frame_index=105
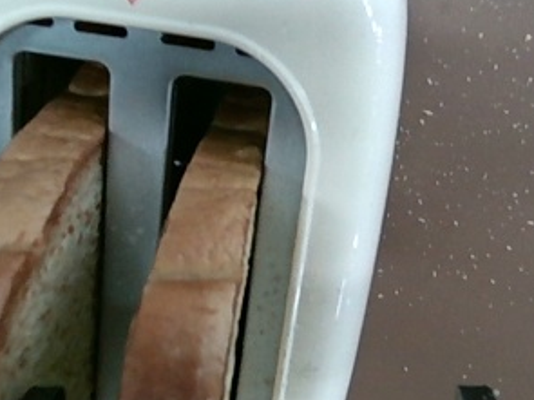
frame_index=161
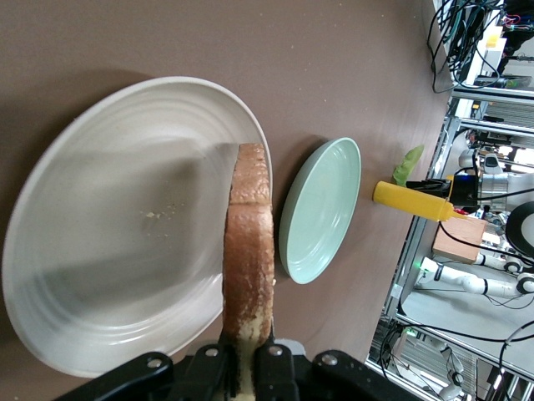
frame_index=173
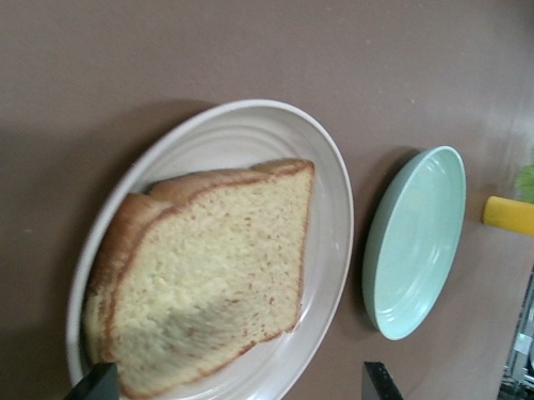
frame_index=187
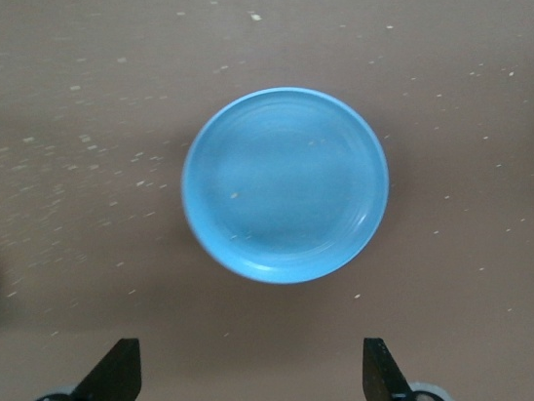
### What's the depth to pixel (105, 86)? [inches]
13.9

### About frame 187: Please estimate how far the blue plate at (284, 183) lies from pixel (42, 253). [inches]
10.6

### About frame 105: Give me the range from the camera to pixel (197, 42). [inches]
6.8

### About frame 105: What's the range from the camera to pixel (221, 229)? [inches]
6.1

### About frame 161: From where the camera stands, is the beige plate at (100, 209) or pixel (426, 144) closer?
beige plate at (100, 209)

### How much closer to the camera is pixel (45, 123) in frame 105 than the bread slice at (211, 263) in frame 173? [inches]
1.1

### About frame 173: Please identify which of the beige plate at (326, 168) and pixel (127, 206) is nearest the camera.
pixel (127, 206)

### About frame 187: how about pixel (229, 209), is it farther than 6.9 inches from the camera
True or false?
true

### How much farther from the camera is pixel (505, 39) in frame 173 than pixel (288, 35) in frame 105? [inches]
14.8

